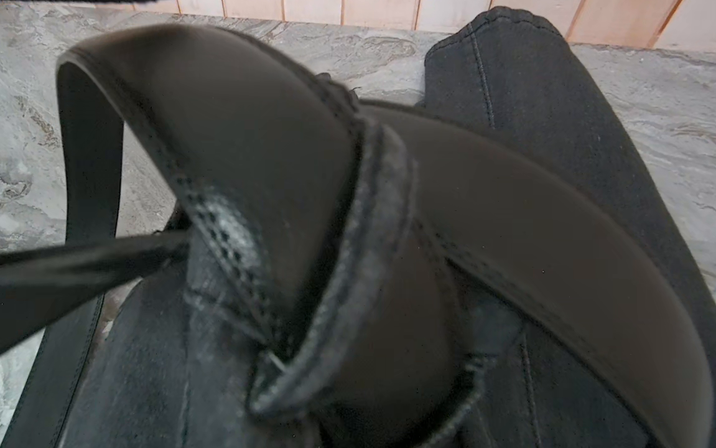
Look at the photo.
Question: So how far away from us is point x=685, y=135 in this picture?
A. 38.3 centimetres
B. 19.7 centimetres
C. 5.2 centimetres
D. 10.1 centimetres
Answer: A

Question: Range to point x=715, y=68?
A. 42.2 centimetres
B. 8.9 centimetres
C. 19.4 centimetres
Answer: A

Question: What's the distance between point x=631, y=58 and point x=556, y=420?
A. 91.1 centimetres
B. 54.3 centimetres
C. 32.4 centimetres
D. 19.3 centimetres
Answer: C

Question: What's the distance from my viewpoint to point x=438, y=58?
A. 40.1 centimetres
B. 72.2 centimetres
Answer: A

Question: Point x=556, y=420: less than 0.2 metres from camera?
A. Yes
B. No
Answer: B

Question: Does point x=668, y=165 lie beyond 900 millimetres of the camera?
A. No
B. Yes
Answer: A

